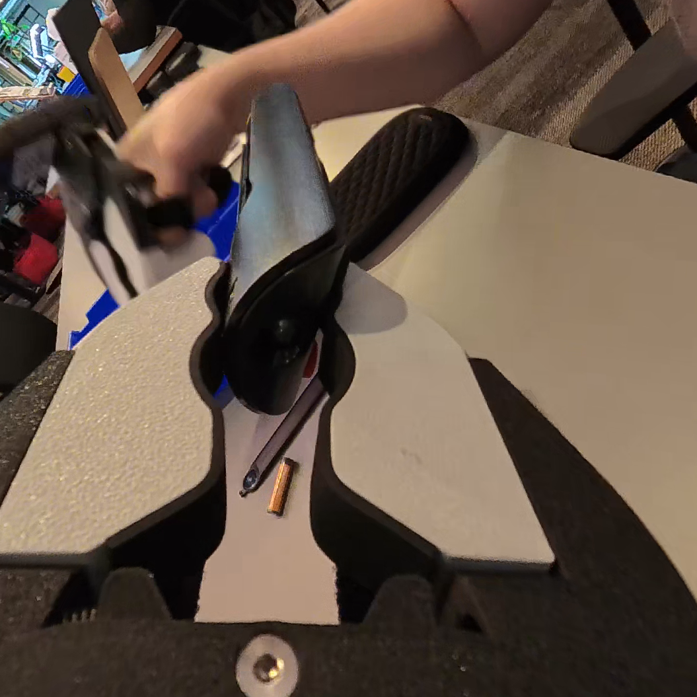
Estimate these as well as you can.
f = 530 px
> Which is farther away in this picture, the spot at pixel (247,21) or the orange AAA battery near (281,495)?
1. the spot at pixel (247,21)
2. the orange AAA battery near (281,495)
1. the spot at pixel (247,21)
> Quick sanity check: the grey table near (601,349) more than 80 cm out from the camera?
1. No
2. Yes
1. No
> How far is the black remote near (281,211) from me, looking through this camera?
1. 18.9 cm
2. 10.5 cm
2. 10.5 cm
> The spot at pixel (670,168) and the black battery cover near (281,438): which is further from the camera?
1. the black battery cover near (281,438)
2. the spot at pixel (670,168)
2. the spot at pixel (670,168)
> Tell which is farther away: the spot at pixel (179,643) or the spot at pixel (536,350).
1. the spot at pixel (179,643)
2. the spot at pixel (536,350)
2. the spot at pixel (536,350)
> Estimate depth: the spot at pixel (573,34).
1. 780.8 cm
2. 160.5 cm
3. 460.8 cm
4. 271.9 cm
2. 160.5 cm
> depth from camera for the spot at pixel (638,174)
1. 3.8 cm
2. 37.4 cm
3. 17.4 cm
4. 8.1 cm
2. 37.4 cm
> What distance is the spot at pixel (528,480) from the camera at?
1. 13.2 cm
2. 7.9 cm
2. 7.9 cm
